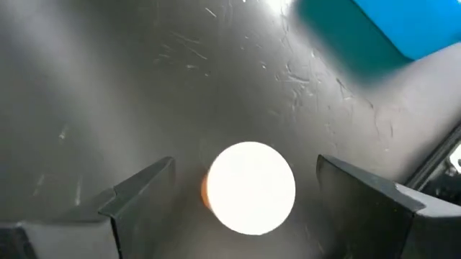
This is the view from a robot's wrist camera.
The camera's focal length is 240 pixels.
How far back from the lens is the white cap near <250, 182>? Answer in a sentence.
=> Along the camera's viewing axis, the white cap near <250, 182> is 12.4 cm out.
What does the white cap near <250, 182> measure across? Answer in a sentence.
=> The estimated width of the white cap near <250, 182> is 4.7 cm.
